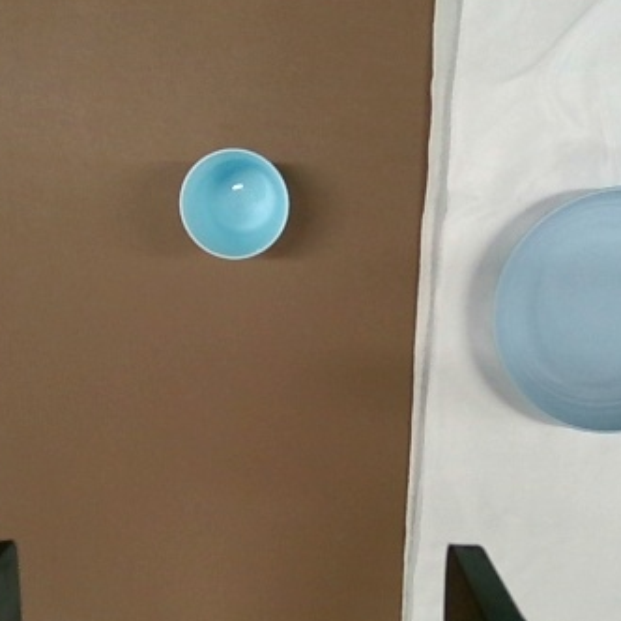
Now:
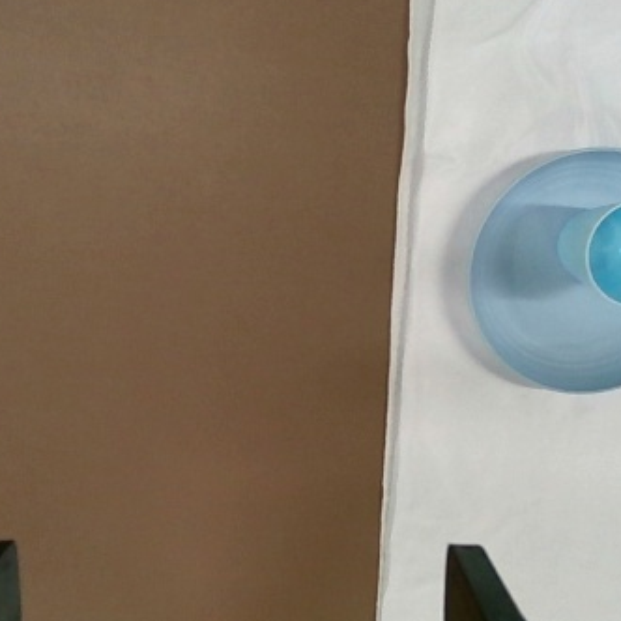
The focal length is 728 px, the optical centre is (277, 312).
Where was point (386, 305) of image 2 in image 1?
[409, 342]
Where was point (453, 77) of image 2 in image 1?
[477, 115]
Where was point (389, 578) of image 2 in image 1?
[413, 618]
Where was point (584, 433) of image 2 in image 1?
[610, 470]
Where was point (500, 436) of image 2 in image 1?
[525, 474]
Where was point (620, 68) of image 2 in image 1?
out of view
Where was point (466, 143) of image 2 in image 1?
[490, 180]
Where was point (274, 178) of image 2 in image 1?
[297, 215]
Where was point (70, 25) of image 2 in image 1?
[94, 64]
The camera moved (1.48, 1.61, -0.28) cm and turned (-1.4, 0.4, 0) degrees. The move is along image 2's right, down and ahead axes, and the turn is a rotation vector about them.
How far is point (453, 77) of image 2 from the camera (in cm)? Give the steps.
Match in image 1: (477, 115)
Lens distortion: small
Without the rotation = (477, 115) rotated by (1.4, -0.4, 0) degrees = (473, 96)
Parallax in x = 473 - 453 = 20 px
Pixels from centre = 473 - 277 = 196 px
Depth = (focal length · move right - pixels from centre · move ahead) / parallax = (728 · 1.48 - 196 · (-0.28)) / 20 = (1077.44 - (-54.88)) / 20 = 1132.32 / 20 = 56.6 cm
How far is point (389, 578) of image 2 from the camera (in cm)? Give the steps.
Match in image 1: (413, 618)
Lens distortion: small
Without the rotation = (413, 618) rotated by (1.4, -0.4, 0) degrees = (406, 597)
Parallax in y = 597 - 578 = 19 px
Pixels from centre = 597 - 312 = 285 px
Depth = (focal length · move down - pixels from centre · move ahead) / parallax = (728 · 1.61 - 285 · (-0.28)) / 19 = (1172.08 - (-79.8)) / 19 = 1251.88 / 19 = 65.9 cm
